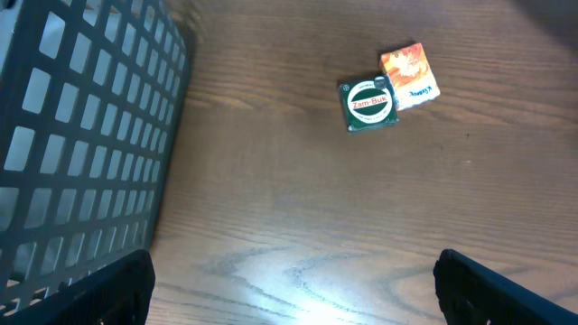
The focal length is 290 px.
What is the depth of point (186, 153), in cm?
40.9
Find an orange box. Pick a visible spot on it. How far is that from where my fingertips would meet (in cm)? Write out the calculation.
Where the fingertips would meet: at (288, 266), depth ≈ 9.5 cm
Orange box: at (404, 62), depth ≈ 37.4 cm
Ahead = object depth - fingertip depth = 37.4 - 9.5 = 27.9 cm
Right of the fingertips ≈ 14.5 cm
Down from the fingertips ≈ -16.2 cm
Total distance = √(ahead² + right² + down²) = √(27.9² + 14.5² + (-16.2)²) = 35.4 cm
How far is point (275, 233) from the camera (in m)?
0.388
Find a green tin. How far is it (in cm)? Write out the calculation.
Pixel: (366, 95)
Opposite edges: (343, 109), (395, 98)
Size in the image = √((395 - 343)² + (109 - 98)²) = 53 px
True size ≈ 6.7 cm
Depth = focal length × true size / size in the image = 290 × 6.7 / 53 = 36.7 cm
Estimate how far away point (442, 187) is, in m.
0.379
